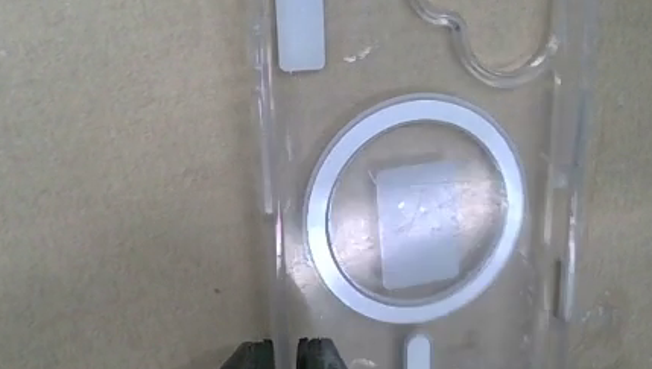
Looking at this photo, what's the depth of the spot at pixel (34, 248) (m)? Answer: ~0.139m
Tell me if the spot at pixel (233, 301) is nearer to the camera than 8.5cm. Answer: no
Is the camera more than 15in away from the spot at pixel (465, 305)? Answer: no
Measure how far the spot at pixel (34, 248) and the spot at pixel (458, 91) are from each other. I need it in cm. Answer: ~10.2cm
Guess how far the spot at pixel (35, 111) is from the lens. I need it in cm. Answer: ~13.3cm
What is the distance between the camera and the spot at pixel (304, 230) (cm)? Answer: ~15.4cm
